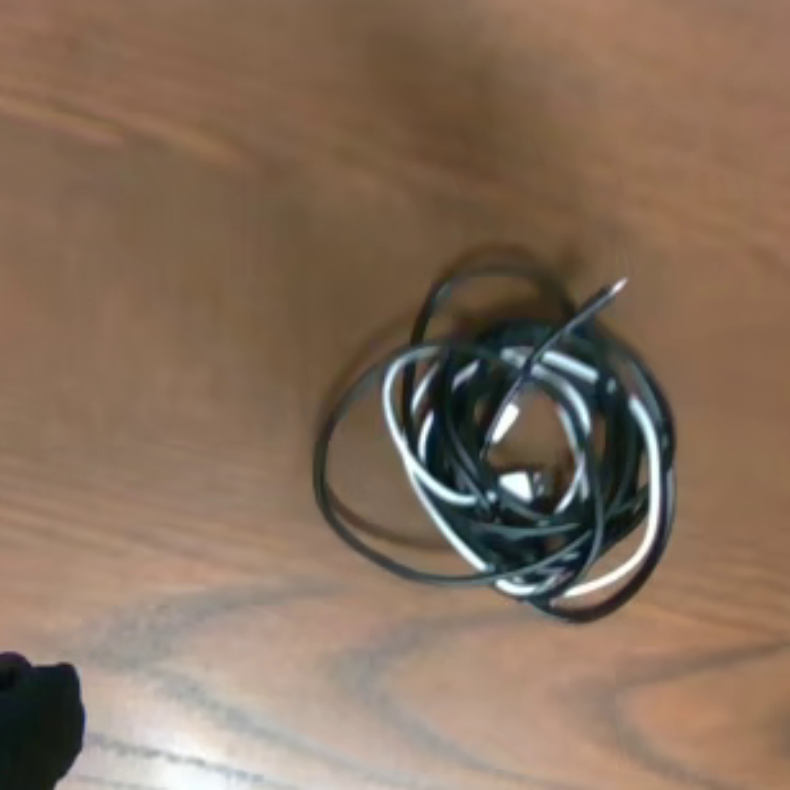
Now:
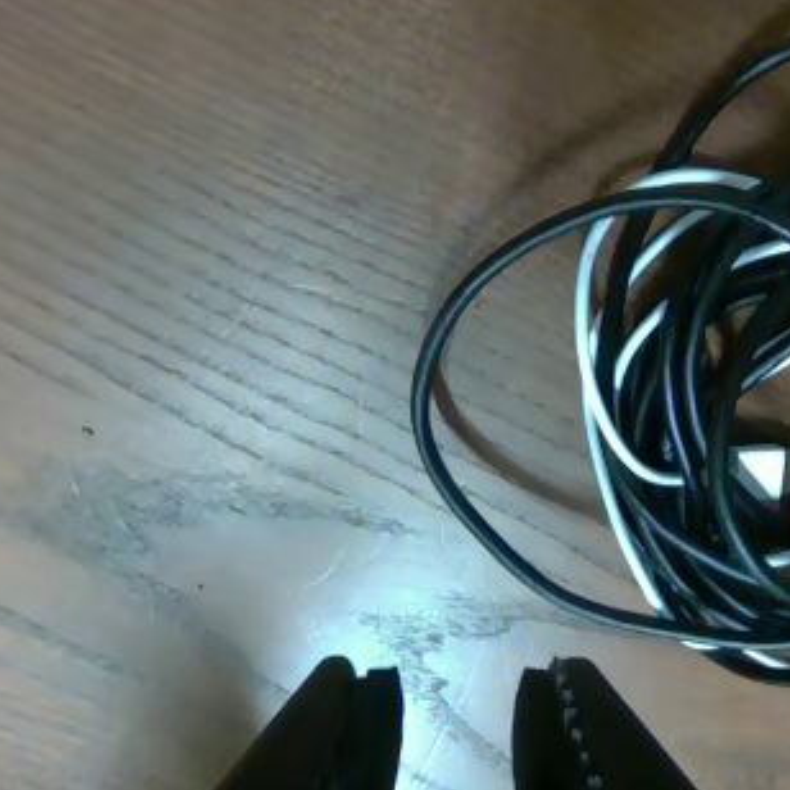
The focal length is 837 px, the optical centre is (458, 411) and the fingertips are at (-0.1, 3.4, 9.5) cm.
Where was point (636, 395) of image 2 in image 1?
[434, 461]
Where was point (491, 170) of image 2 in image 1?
[327, 374]
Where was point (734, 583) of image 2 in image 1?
[519, 541]
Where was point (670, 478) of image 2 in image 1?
[469, 497]
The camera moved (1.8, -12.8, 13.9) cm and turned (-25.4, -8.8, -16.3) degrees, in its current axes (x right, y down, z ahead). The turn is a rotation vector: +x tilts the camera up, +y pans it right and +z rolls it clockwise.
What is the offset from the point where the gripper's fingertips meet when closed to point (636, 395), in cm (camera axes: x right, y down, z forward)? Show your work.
Same point in image 1: (434, 461)
Lens distortion: small
Corrected for the turn = (434, 461) rotated by (25.4, 8.8, 16.3) degrees = (609, 87)
Shift in y = 87 - 395 = -308 px
Pixels from centre = 87 - 411 = -324 px
Depth = (focal length * move down - pixels from centre * move ahead) / shift = (837 * (-12.8) - (-324) * 13.9) / (-308) = (-10713.6 - (-4503.6)) / (-308) = -6210 / (-308) = 20.2 cm
Right of the camera = (x - centre x) * depth / focal length = (636 - 458) * 20.2 / 837 = 4.3 cm
Down from the camera = (y - centre y) * depth / focal length = (395 - 411) * 20.2 / 837 = -0.4 cm
Offset = (right, down, depth) - fingertips = (4.3, -0.4, 20.2) - (-0.1, 3.4, 9.5) = (4.4, -3.8, 10.7) cm
Is that point where the fingertips would close? no
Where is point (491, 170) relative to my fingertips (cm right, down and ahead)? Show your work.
Same point in image 1: (327, 374)
Lens distortion: small
Corrected for the turn = (327, 374) rotated by (25.4, 8.8, 16.3) degrees = (524, -48)
Shift in y = -48 - 170 = -218 px
Pixels from centre = -48 - 411 = -459 px
Depth = (focal length * move down - pixels from centre * move ahead) / shift = (837 * (-12.8) - (-459) * 13.9) / (-218) = (-10713.6 - (-6380.1)) / (-218) = -4333.5 / (-218) = 19.9 cm
Right of the camera = (x - centre x) * depth / focal length = (491 - 458) * 19.9 / 837 = 0.8 cm
Down from the camera = (y - centre y) * depth / focal length = (170 - 411) * 19.9 / 837 = -5.7 cm
Offset = (right, down, depth) - fingertips = (0.8, -5.7, 19.9) - (-0.1, 3.4, 9.5) = (0.9, -9.1, 10.4) cm
Is that point where the fingertips would close? no
